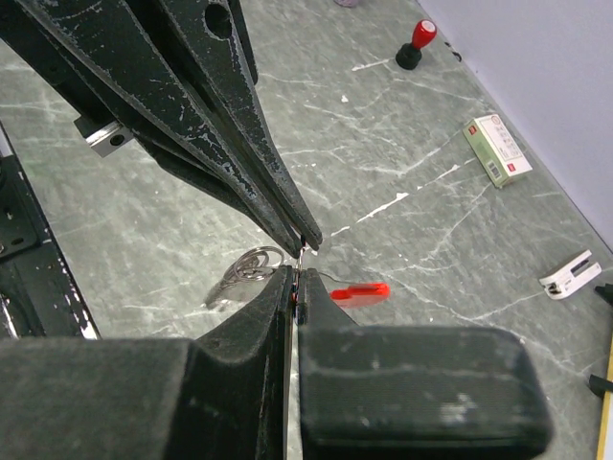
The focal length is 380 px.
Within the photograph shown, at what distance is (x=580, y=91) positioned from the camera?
23.00 inches

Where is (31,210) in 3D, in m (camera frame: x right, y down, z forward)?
(-0.311, -0.019, 0.409)

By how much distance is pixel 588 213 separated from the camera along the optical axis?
2.139ft

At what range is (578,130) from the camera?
610 millimetres

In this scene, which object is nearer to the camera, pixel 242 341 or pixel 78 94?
pixel 242 341

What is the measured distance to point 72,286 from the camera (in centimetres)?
39.6

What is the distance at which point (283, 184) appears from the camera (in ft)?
0.419

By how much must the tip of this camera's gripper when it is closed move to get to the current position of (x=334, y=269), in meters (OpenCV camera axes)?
(0.030, 0.037, 0.334)

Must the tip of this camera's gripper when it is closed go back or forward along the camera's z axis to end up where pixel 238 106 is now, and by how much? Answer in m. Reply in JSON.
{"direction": "back", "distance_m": 0.033}

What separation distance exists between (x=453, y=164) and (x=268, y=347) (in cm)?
59.2

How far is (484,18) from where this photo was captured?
2.156 ft

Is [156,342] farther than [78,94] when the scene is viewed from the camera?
No

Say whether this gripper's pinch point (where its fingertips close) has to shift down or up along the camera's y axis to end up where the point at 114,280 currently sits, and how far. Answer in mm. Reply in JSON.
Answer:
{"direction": "down", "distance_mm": 41}

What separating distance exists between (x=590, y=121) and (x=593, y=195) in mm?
129

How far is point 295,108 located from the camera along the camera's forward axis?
0.557 metres

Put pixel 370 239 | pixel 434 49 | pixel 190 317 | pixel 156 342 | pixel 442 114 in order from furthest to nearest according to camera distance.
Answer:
1. pixel 434 49
2. pixel 442 114
3. pixel 370 239
4. pixel 190 317
5. pixel 156 342

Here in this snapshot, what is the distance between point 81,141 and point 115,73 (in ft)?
1.411

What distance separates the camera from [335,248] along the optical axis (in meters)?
0.494

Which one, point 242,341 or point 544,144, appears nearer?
point 242,341

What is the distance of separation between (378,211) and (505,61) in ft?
1.274

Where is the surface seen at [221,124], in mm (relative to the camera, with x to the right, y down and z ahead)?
(-29, -33, 119)

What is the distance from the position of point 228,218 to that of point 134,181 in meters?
0.121

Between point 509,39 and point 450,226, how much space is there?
35.6 centimetres

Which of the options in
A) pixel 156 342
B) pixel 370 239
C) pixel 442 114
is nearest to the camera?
pixel 156 342

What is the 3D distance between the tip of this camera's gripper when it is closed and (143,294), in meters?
0.327

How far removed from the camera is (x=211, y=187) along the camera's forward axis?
153 mm

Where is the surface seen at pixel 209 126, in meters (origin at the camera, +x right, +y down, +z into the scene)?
(-0.032, -0.031, 0.115)
